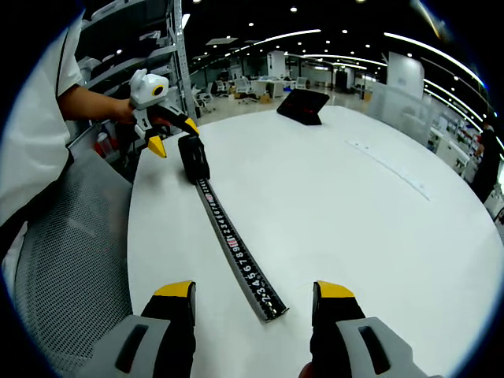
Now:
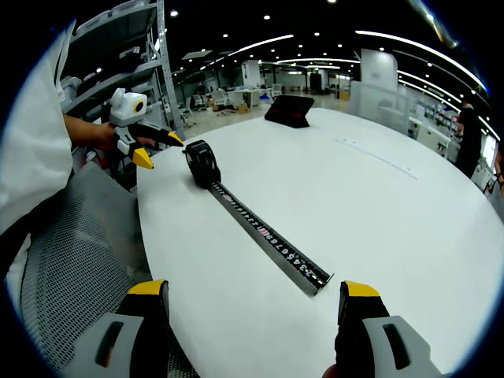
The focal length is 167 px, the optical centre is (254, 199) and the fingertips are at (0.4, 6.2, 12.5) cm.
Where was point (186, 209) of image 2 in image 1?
[170, 204]
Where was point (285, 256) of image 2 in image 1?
[245, 274]
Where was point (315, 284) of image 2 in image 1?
[267, 313]
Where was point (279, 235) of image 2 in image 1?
[246, 248]
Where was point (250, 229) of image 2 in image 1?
[221, 237]
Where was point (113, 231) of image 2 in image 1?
[103, 220]
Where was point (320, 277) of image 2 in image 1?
[276, 306]
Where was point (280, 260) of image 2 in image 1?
[240, 277]
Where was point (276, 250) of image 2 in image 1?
[237, 266]
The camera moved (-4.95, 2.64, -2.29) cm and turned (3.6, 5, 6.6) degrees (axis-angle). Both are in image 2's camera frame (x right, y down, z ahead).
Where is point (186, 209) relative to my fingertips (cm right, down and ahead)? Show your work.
Same point in image 1: (170, 204)
Lens distortion: too large to triangulate
Depth ~ 28.4 cm
Right of the camera ~ -12.3 cm
Down from the camera ~ 1.8 cm
From the fingertips = (right, down, depth) - fingertips = (-12.3, 1.8, 28.4) - (0.4, 6.2, 12.5) = (-12.7, -4.4, 15.9) cm
Would the fingertips close on that exact spot? no
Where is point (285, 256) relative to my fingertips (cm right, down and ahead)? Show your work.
Same point in image 1: (245, 274)
Lens distortion: small
Without the rotation = (245, 274) rotated by (-3.6, -5, -6.6) degrees = (239, 289)
Shift in x = 239 - 285 = -46 px
Pixels from centre = 239 - 254 = -15 px
Depth = (focal length * move right - pixels from centre * move ahead) / shift = (167 * (-4.95) - (-15) * (-2.29)) / (-46) = (-826.65 - 34.35) / (-46) = -861 / (-46) = 18.7 cm
Right of the camera ~ 3.7 cm
Down from the camera ~ 6.7 cm
From the fingertips = (right, down, depth) - fingertips = (3.7, 6.7, 18.7) - (0.4, 6.2, 12.5) = (3.3, 0.5, 6.2) cm
Would the fingertips close on that exact spot? no
